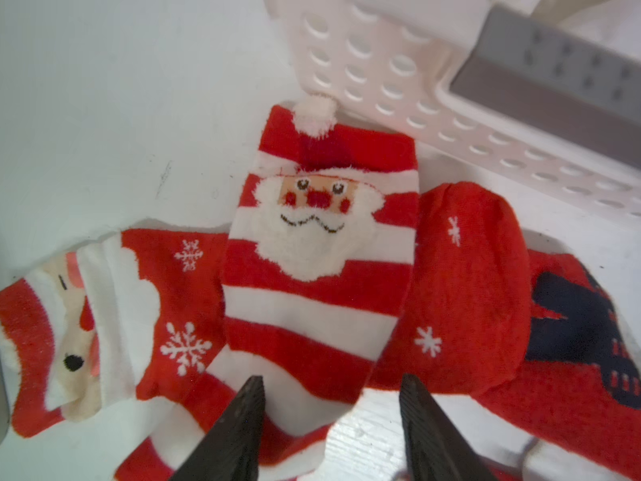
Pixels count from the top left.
**How far off is the white basket at (369, 83) from whoever took this picture (millimeters)? Just the number.**
95

**What depth does the camera see the striped Santa sock at (320, 308) at (millimeters)? Just the number.**
95

**Looking at this photo, what's the depth of the point at (332, 249) (millimeters)? Just the number.**
101

**Which object has the greater depth, the point at (163, 120) or the point at (604, 334)?**
point at (163, 120)

**What's the camera's distance to the point at (402, 83) (millimeters)? Just the number.**
85

**Identify the one closer to the camera: the point at (320, 41) or the point at (388, 373).**
point at (320, 41)

